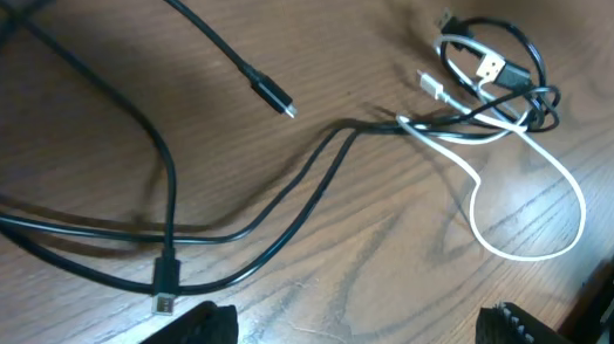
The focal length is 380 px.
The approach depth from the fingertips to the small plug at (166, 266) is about 2.6 inches.
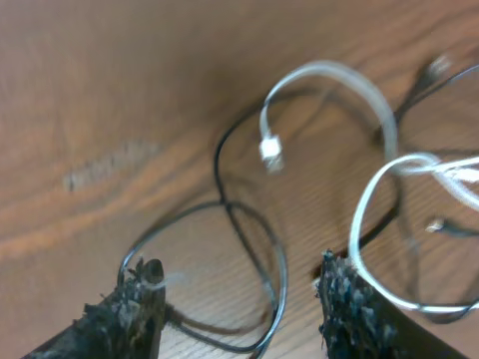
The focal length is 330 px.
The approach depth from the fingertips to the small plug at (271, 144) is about 7.4 inches.
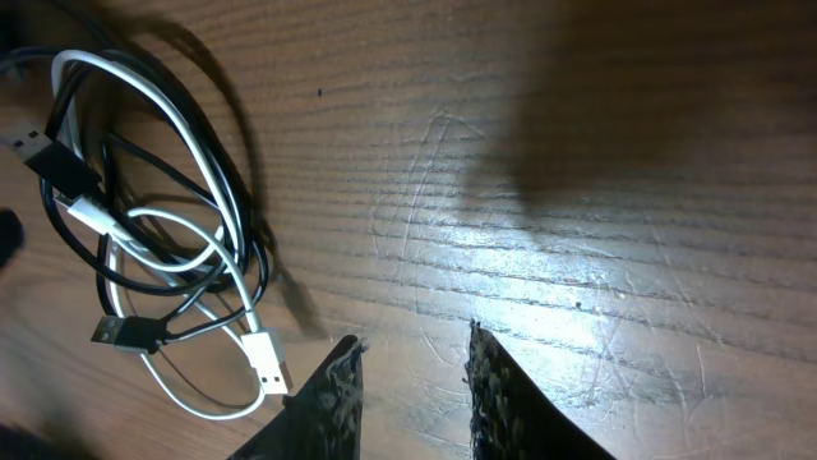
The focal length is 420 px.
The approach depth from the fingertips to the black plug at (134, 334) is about 2.7 inches.
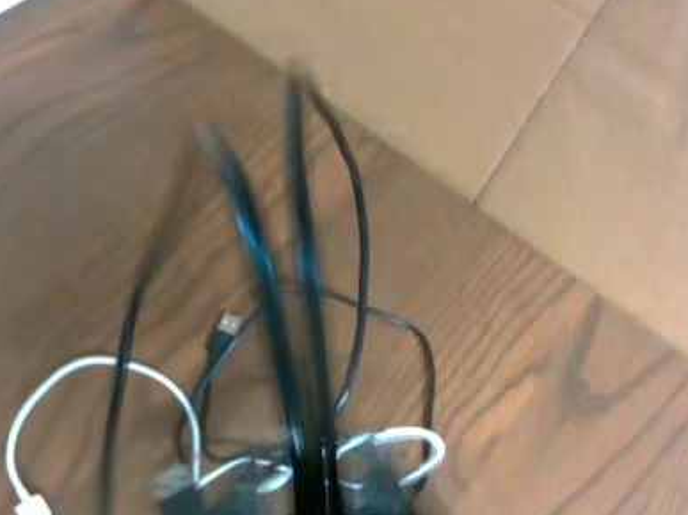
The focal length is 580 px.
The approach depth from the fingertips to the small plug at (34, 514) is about 7.0 inches.
